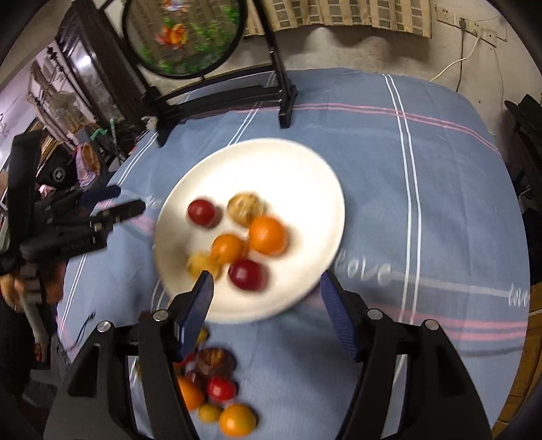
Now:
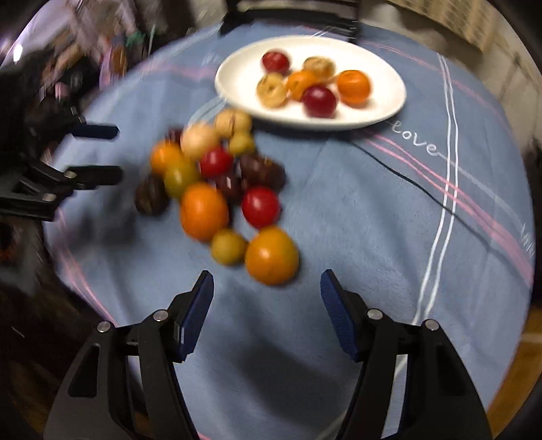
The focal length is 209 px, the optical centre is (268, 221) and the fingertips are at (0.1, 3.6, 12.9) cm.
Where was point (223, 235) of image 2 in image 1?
[202, 409]
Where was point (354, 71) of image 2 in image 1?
[268, 225]
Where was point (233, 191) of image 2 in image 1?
[198, 383]
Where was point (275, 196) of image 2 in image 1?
[229, 379]
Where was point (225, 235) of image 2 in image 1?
[204, 406]
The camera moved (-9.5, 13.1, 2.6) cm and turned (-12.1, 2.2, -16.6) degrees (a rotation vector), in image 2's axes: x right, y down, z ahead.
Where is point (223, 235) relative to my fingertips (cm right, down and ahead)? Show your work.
Same point in image 1: (202, 409)
Lens distortion: too large to triangulate
Estimated depth ≈ 15.3 cm
Right of the camera = (x - centre x) · depth / focal length = (223 - 268) · 15.3 / 209 = -3.3 cm
Down from the camera = (y - centre y) · depth / focal length = (235 - 221) · 15.3 / 209 = 1.0 cm
From the fingertips = (right, down, depth) - fingertips = (-3.3, 1.0, 15.3) - (0.1, 3.6, 12.9) = (-3.4, -2.6, 2.4) cm
Between the fingers? no
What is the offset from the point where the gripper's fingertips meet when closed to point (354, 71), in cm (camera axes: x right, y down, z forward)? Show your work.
Same point in image 1: (268, 225)
Lens distortion: too large to triangulate
Estimated depth ≈ 18.6 cm
Right of the camera ≈ 10.3 cm
Down from the camera ≈ -17.9 cm
From the fingertips = (right, down, depth) - fingertips = (10.3, -17.9, 18.6) - (0.1, 3.6, 12.9) = (10.2, -21.5, 5.7) cm
Between the fingers? no
